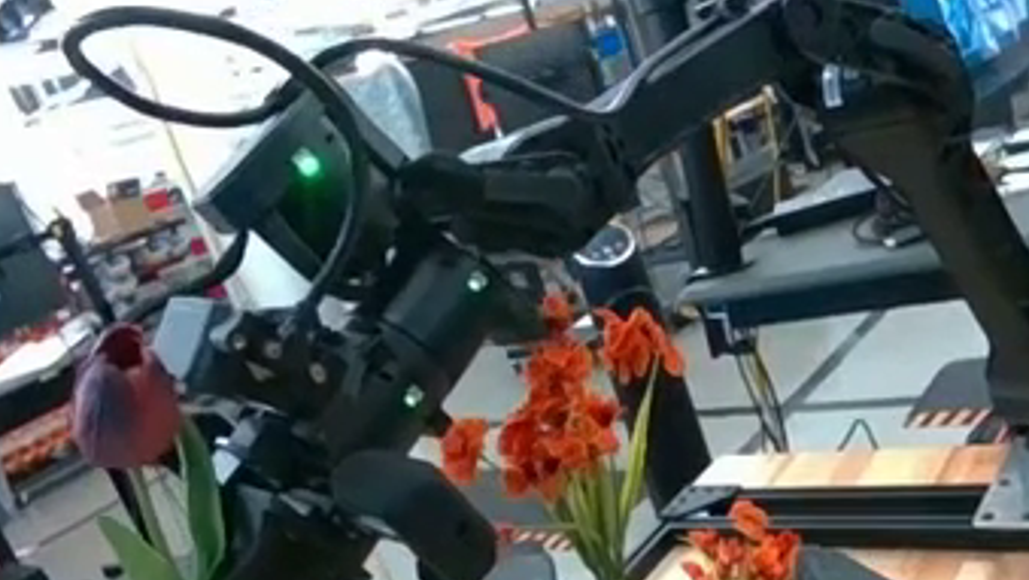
Looking at the dark purple tulip bud seen at (125, 387), how wide is it? I need it in cm. Roughly is fine. Digits only.
Answer:
3
What would the dark purple tulip bud seen at (125, 387) measure tip to tip? I need it in cm. Roughly is fine. Digits only.
Answer:
5
